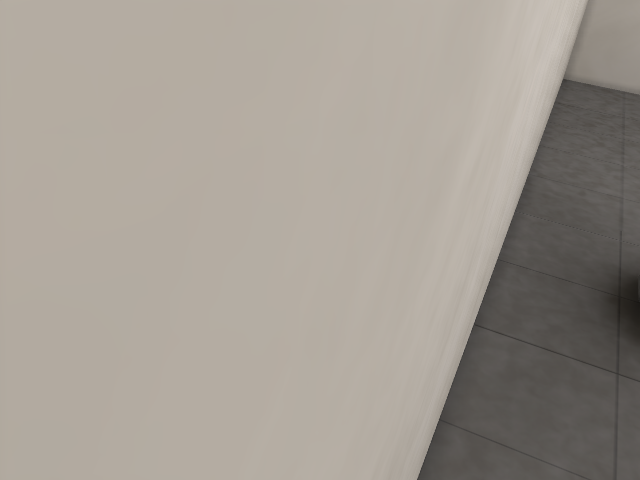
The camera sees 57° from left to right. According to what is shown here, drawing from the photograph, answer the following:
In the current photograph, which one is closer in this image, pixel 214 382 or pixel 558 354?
pixel 214 382

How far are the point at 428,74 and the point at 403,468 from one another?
46.7 centimetres

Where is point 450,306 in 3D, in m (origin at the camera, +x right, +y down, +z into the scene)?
(0.103, 0.053, 0.469)

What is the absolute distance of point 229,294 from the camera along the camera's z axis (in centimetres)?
7.8

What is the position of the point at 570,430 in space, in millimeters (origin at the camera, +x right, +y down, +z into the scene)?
(455, 346, 1076)

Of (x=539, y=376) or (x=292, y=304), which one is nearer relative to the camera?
(x=292, y=304)

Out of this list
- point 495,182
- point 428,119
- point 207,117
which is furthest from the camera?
point 495,182

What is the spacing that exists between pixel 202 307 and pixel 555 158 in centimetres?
228.0

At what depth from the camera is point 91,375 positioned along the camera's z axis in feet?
0.182

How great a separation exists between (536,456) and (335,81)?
1.076 metres

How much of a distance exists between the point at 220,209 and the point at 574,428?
117.1 cm

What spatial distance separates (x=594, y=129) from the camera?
2.464 meters

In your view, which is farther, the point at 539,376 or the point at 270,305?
the point at 539,376

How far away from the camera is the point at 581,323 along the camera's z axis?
134.6 centimetres

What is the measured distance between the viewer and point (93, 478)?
6.1 centimetres

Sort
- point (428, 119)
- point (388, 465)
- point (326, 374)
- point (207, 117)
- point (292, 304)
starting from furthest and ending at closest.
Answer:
point (388, 465) > point (428, 119) > point (326, 374) > point (292, 304) > point (207, 117)

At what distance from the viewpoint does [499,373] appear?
1.183 m

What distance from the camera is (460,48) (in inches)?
6.98

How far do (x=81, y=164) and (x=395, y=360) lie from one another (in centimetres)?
22.4

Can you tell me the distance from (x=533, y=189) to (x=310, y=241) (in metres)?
1.950

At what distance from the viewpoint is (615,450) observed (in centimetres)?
104.7

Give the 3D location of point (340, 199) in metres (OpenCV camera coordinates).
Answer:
(0.004, -0.008, 0.111)

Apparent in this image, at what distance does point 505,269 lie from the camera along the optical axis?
1.504m
